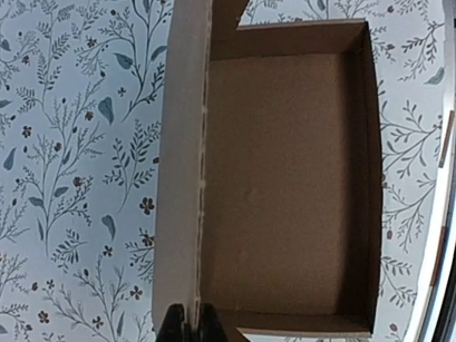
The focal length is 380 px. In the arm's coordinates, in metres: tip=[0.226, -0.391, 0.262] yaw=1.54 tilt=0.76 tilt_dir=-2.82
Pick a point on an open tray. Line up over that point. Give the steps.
Open tray: pixel (289, 187)
Where the gripper would land: (279, 254)
Gap right in the picture ≈ 0.010 m
Gap up in the picture ≈ 0.061 m
Picture right, in the arm's axes = (cos(yaw), sin(yaw)) = (cos(1.54), sin(1.54)) = (0.031, 1.000)
Picture up, in the arm's axes = (-sin(yaw), cos(yaw)) = (-1.000, 0.031)
Move = gap right × picture right + gap up × picture up = 0.010 × (0.031, 1.000) + 0.061 × (-1.000, 0.031) = (-0.061, 0.012) m
Goal = tip + move = (0.226, -0.391) + (-0.061, 0.012) = (0.165, -0.379) m
Distance to move = √((-0.061)² + 0.012²) = 0.062 m
Already lined up (within 0.02 m)? 0.062 ≥ 0.02, so no
